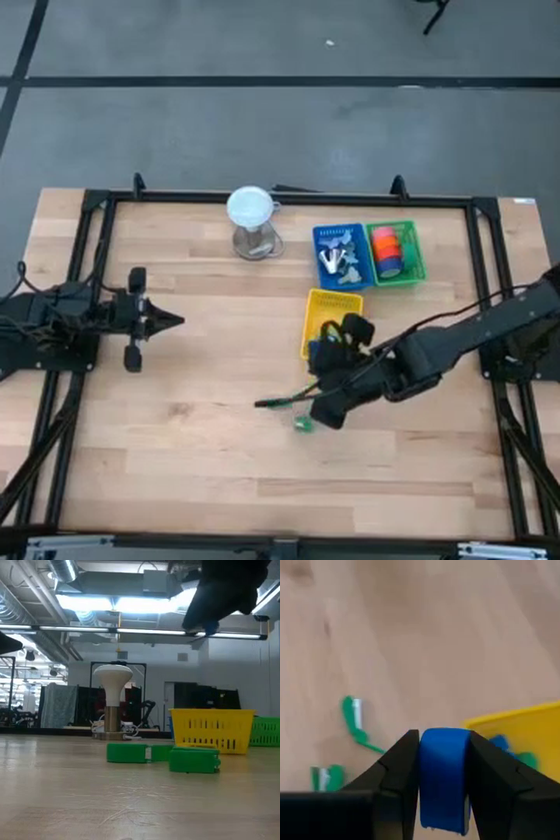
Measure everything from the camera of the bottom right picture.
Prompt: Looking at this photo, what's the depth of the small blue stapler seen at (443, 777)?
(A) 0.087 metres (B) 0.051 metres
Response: A

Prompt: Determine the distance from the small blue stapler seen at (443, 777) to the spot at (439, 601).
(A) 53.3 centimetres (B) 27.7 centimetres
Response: B

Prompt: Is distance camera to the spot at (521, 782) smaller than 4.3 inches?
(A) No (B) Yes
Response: B

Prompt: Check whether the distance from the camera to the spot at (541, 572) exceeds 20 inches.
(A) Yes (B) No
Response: B

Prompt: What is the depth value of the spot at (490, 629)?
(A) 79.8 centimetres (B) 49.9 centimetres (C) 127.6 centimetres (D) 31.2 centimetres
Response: D

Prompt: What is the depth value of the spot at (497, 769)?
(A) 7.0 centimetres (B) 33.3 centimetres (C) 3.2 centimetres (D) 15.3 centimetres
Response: A

